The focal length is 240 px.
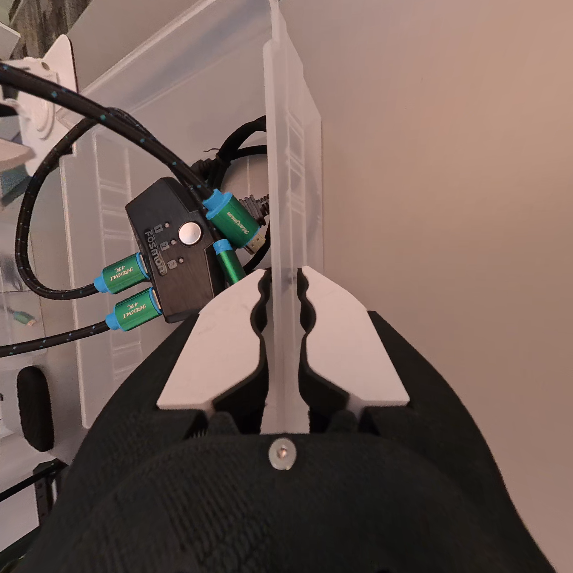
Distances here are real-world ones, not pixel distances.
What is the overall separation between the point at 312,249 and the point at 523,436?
7.15 inches

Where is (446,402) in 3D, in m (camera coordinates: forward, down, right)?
(0.064, 0.031, 0.042)

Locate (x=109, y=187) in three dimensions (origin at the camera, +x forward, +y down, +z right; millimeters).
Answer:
(235, -97, -173)

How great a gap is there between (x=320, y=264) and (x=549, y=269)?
0.140m

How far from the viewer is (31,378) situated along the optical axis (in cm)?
51.6

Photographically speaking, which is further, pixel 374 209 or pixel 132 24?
pixel 132 24

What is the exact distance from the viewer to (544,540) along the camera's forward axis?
15.3 centimetres

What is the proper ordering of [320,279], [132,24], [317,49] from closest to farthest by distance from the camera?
[320,279] → [317,49] → [132,24]

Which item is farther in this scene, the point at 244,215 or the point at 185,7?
the point at 185,7

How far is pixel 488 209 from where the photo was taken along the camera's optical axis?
154mm

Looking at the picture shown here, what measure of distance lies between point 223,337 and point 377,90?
20.9 cm

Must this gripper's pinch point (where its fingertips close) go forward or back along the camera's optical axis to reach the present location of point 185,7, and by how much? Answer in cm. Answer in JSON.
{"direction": "forward", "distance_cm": 11.5}

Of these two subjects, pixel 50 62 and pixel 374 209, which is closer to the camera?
pixel 374 209

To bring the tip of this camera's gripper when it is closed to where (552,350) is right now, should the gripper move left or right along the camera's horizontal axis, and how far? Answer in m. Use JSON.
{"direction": "right", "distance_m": 0.161}

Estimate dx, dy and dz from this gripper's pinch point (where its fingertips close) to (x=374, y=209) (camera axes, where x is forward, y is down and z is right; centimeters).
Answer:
(4.0, -5.2, 6.9)

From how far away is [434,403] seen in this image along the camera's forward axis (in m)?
0.063

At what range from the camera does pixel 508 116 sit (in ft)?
0.480

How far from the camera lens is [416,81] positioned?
0.167m

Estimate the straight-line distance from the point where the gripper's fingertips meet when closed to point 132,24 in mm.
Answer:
407

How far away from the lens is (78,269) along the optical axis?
8.49 inches

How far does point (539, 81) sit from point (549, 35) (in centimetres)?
2.4

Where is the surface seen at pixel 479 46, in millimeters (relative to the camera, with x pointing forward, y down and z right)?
(150, -150, 121)

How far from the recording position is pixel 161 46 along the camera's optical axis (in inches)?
5.59

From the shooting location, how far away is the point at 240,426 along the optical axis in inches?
8.07

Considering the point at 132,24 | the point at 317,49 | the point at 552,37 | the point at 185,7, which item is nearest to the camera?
the point at 552,37

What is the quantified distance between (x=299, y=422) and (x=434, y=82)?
243 mm

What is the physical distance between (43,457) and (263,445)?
8.219 ft
